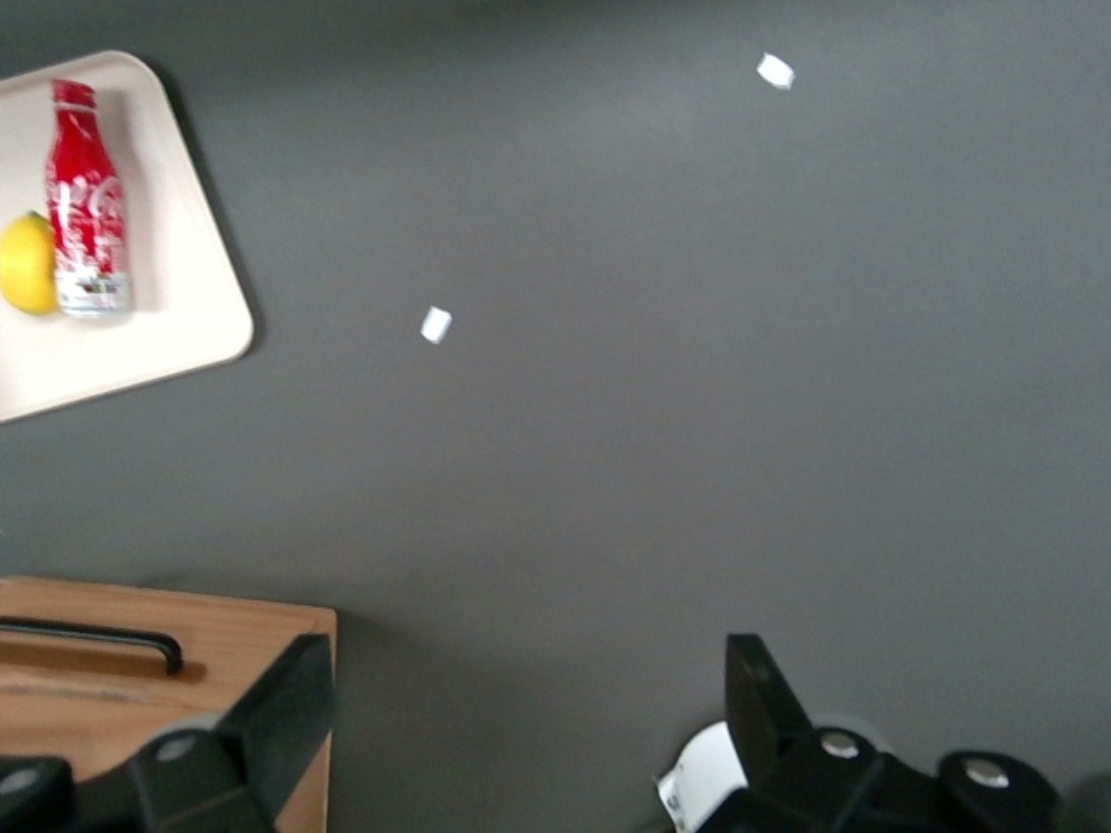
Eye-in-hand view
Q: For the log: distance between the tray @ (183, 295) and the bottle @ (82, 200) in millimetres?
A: 104 mm
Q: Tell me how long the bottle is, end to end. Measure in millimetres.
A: 189 mm
